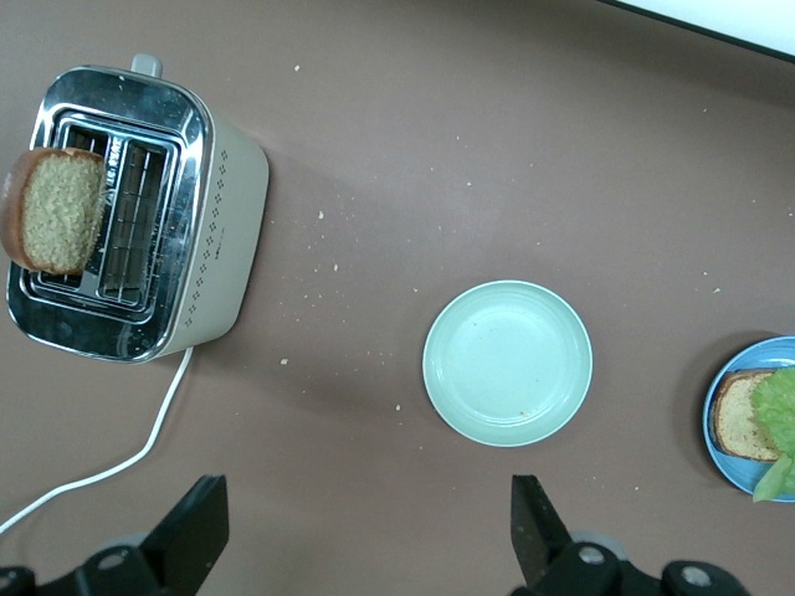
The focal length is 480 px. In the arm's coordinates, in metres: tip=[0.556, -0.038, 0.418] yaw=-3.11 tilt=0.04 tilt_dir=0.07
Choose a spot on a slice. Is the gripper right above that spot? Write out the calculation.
Slice: pixel (51, 201)
Spot straight below the gripper: (408, 322)
Gap right in the image ≈ -0.279 m
Gap up in the image ≈ 0.128 m
Image right, in the arm's axes = (cos(yaw), sin(yaw)) = (cos(-3.11), sin(-3.11)) = (-1.000, -0.032)
Image up, in the arm's axes = (-sin(yaw), cos(yaw)) = (0.032, -1.000)
Move = gap right × image right + gap up × image up = -0.279 × (-1.000, -0.032) + 0.128 × (0.032, -1.000) = (0.283, -0.119) m
New position = tip + move = (0.556, -0.038) + (0.283, -0.119) = (0.839, -0.157) m
Distance to move = √(0.283² + (-0.119)²) = 0.307 m
Lined up (within 0.02 m)? 0.307 ≥ 0.02, so no
